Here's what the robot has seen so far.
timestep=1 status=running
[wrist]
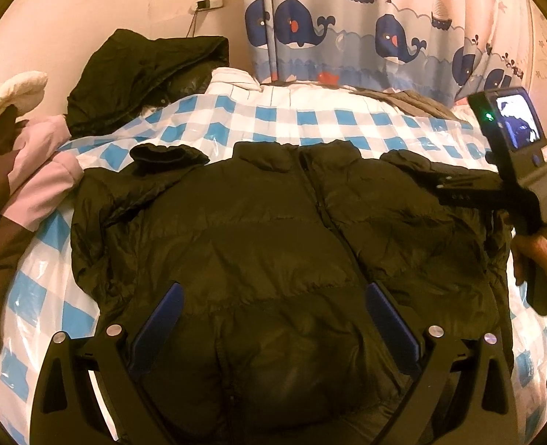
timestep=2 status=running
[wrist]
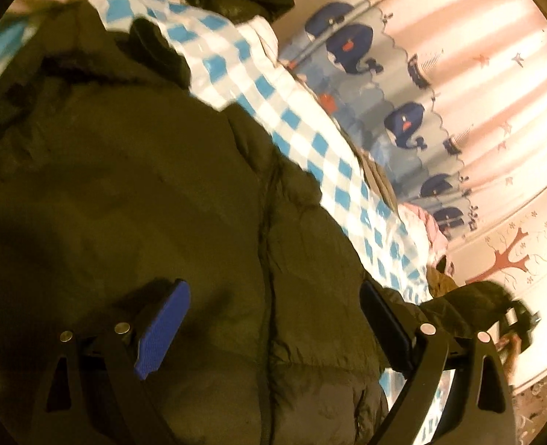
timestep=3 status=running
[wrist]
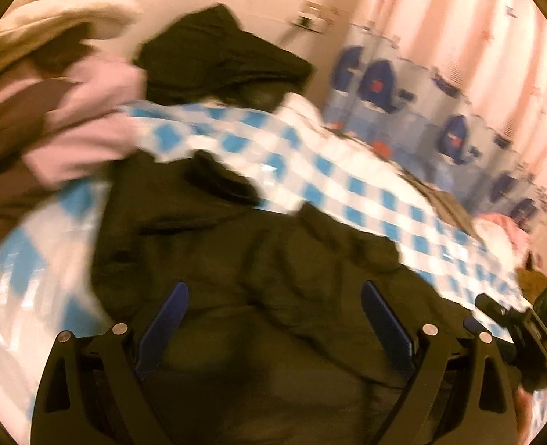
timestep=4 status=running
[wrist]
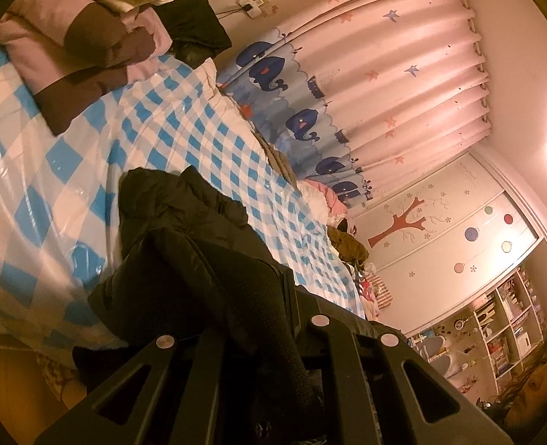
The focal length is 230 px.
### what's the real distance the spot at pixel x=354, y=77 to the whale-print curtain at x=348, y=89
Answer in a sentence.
They're about 9.2 cm apart.

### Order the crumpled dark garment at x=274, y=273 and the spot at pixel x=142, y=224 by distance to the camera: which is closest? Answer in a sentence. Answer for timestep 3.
The nearer one is the spot at pixel x=142, y=224.

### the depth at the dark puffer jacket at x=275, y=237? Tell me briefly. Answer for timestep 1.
Estimated at 23.5 cm.

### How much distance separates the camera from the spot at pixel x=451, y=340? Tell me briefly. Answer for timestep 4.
150.0 cm or so.

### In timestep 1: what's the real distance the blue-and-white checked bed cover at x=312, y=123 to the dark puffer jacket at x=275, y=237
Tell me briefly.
Around 41.2 cm.

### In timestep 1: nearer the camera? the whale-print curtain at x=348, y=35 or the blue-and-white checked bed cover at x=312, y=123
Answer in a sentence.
The blue-and-white checked bed cover is the nearer one.

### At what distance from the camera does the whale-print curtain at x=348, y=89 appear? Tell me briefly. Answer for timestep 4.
Somewhere near 115.9 cm.

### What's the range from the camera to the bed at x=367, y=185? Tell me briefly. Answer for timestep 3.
57.0 cm, roughly.

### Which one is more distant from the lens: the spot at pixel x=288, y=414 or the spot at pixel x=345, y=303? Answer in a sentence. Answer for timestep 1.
The spot at pixel x=345, y=303 is the more distant one.

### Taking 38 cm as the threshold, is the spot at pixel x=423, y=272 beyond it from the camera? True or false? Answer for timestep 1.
False

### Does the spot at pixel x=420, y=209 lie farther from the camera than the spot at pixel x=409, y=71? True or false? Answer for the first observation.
False

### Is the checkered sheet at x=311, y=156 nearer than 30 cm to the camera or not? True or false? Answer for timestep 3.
False

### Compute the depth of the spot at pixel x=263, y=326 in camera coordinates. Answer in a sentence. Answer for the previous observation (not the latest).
That's 19.0 cm.

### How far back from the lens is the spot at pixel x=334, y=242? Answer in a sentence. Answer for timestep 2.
I'd estimate 34.4 cm.

